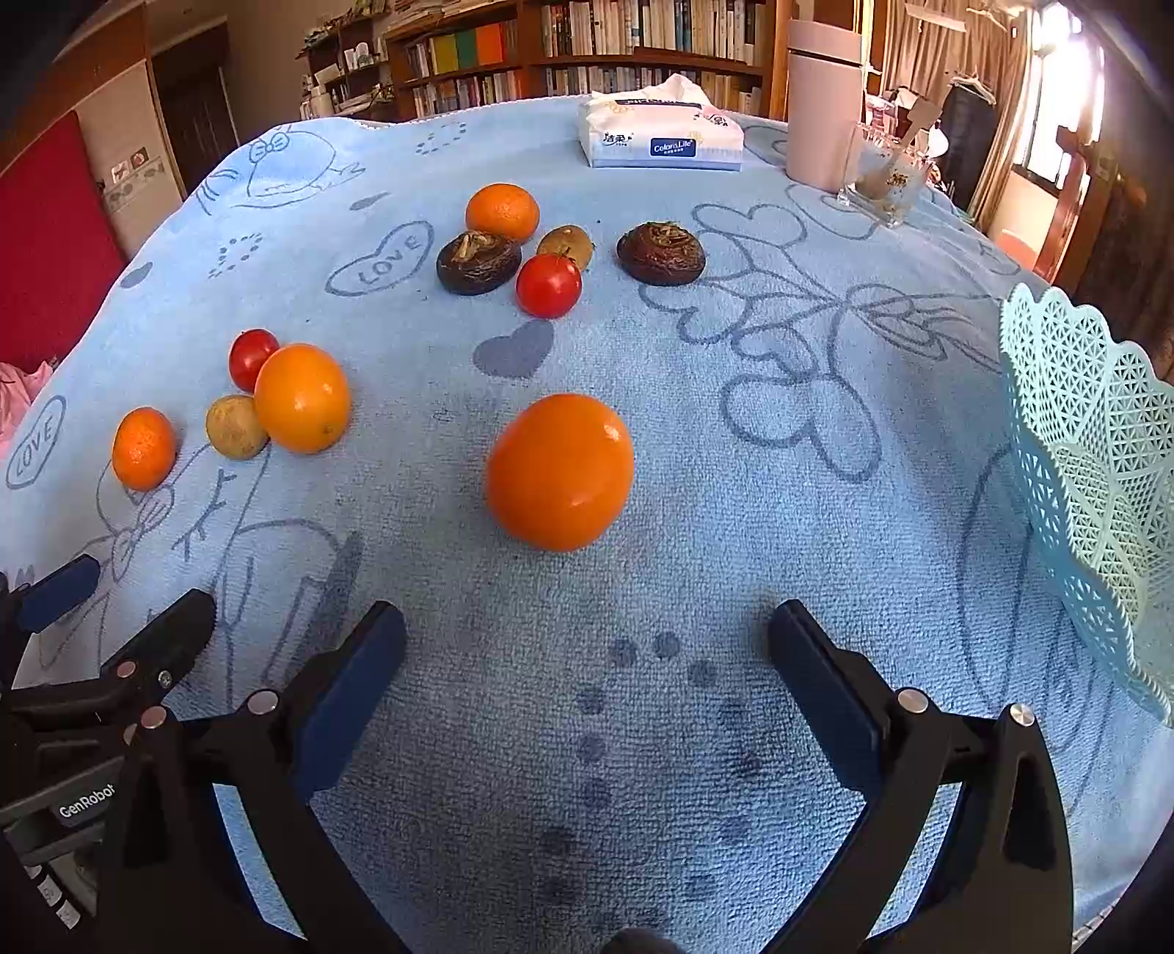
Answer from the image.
Sorting objects by depth in ascending order, with depth measured from the camera, which comes last, the smooth orange @ (560, 468) or the tomato @ (548, 286)?
=> the tomato
Reading the picture downward from its upper edge, which comes last, the tomato @ (548, 286) or the smooth orange @ (560, 468)?
=> the smooth orange
If the screen darkens row by row starting at the bottom, which of the tomato @ (548, 286) or the smooth orange @ (560, 468) goes dark first?
=> the smooth orange
